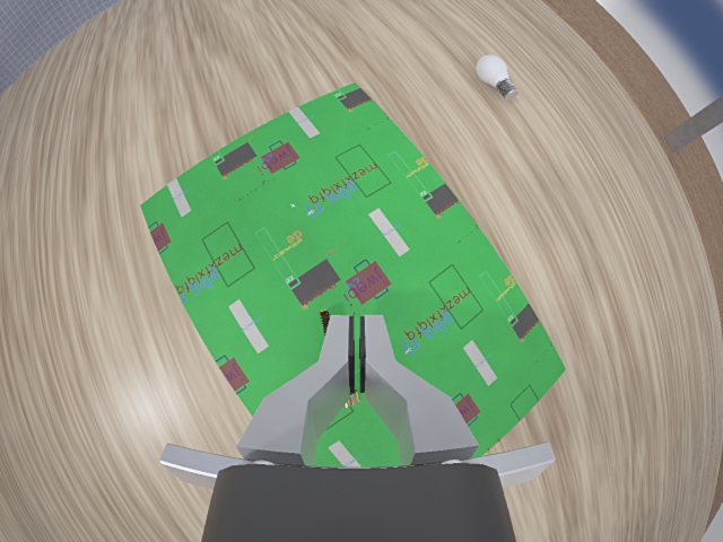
Camera-to-point at (519, 411) range?
a) 0.06 m
b) 0.12 m
c) 0.56 m
d) 0.26 m
Answer: b) 0.12 m
Checking: how far is the book near (351, 252) from my camera right now?
a) 0.13 m
b) 0.08 m
c) 0.20 m
d) 0.05 m
Answer: a) 0.13 m
Estimate the camera's range to the point at (513, 367).
a) 0.06 m
b) 0.49 m
c) 0.25 m
d) 0.13 m
Answer: d) 0.13 m
What's the range from the camera to the bulb near (496, 76)?
a) 0.07 m
b) 0.16 m
Answer: b) 0.16 m
I'd like the distance from the camera to the point at (262, 232).
a) 0.18 m
b) 0.12 m
Answer: b) 0.12 m
